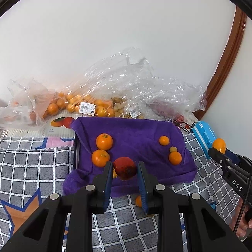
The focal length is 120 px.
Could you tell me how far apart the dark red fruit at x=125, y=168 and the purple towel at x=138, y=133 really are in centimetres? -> 26.9 centimeters
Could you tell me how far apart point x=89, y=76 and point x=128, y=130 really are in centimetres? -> 21.0 centimeters
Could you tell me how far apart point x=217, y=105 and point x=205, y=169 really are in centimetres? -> 42.8 centimeters
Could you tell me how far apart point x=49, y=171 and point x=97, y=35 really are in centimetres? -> 41.6 centimeters
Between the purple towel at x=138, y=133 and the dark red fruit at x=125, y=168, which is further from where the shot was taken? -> the purple towel
